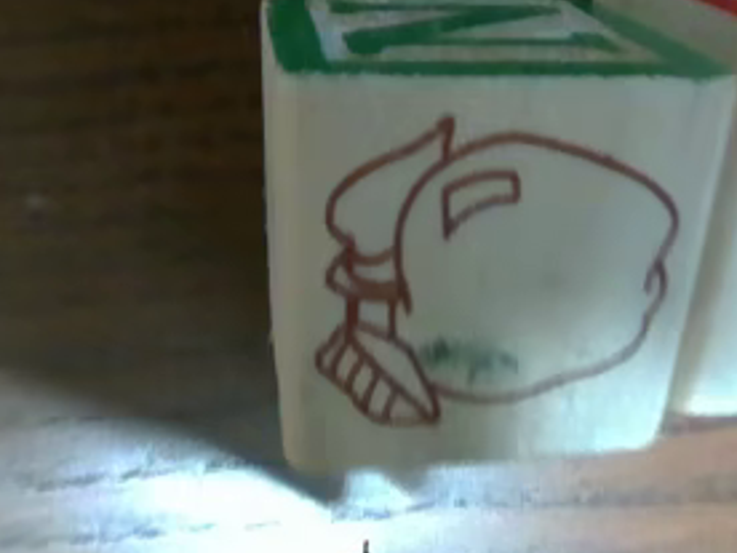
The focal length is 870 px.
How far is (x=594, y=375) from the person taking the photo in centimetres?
6.2

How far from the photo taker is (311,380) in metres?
0.060

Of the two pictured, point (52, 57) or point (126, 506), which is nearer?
point (52, 57)

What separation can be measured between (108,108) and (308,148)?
1.38 inches

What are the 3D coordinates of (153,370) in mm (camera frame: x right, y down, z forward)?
(-23, 10, 93)

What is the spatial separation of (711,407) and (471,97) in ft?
0.110

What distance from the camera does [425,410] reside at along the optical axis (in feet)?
0.202

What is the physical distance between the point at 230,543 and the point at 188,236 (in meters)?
0.041

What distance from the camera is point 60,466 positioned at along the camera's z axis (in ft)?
0.318

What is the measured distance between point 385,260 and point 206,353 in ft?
0.140

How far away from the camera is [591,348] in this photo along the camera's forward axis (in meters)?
0.061

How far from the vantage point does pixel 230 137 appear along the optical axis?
83 millimetres

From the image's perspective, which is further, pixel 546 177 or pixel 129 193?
pixel 129 193

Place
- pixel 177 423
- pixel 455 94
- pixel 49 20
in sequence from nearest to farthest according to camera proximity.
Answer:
pixel 455 94, pixel 49 20, pixel 177 423

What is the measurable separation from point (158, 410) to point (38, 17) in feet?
0.139

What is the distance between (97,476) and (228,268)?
3.0cm

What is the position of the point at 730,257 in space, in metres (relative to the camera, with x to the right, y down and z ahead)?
(0.026, -0.001, 0.061)

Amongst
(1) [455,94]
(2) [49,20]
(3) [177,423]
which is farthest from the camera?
(3) [177,423]

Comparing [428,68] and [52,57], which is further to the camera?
[52,57]

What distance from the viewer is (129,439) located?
0.097m

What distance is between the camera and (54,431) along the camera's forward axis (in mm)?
95

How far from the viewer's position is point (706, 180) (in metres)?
0.056

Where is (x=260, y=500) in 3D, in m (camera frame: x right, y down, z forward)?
(-0.013, 0.027, 0.103)
